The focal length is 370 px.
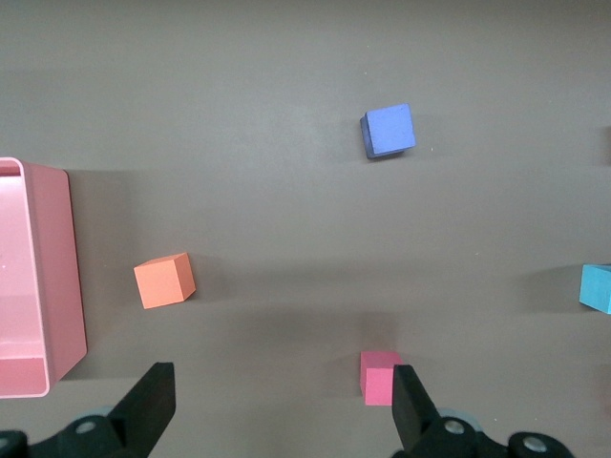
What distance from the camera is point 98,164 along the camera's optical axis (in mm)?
562

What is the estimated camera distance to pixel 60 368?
0.520 metres

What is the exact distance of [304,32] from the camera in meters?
0.541

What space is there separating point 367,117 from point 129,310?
0.471 m

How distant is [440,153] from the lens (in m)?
0.561

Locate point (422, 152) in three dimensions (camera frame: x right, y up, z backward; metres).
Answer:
(0.173, 0.123, -0.561)

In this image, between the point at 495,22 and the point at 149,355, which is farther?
the point at 149,355

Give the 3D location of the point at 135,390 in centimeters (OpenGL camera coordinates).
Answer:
(-5.9, -5.4, -12.5)

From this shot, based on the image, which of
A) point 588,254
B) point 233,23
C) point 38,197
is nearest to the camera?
point 38,197

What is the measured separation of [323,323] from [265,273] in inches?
4.83

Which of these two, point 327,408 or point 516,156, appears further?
point 327,408

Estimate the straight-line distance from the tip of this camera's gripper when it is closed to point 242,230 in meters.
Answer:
0.426

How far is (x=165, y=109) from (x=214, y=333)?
14.02 inches

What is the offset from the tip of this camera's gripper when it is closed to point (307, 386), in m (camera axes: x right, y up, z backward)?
(0.009, -0.190, -0.442)

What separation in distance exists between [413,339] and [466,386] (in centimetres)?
12.3

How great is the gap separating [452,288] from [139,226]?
0.501 metres

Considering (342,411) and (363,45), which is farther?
(342,411)

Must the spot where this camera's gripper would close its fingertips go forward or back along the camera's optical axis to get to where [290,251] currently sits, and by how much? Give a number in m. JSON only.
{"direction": "forward", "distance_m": 0.415}

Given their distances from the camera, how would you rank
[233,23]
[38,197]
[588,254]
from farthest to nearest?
[588,254]
[233,23]
[38,197]

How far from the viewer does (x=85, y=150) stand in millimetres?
560

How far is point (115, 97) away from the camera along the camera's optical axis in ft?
1.806

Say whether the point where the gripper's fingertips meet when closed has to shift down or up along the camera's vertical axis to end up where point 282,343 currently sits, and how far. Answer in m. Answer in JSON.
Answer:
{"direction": "down", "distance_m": 0.117}

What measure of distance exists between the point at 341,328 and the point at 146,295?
11.76 inches

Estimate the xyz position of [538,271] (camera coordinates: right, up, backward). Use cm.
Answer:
(36.6, -6.1, -58.4)

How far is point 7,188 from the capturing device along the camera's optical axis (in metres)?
0.562

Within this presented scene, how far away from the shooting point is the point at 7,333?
588 millimetres

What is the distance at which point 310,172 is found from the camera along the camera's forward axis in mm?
565
